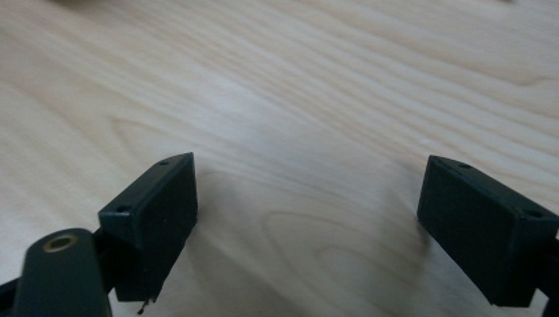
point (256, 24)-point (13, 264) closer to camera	Point (13, 264)
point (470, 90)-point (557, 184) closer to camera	Point (557, 184)
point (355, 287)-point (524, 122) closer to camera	Point (355, 287)
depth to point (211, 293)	9 cm
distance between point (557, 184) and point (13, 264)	20 cm
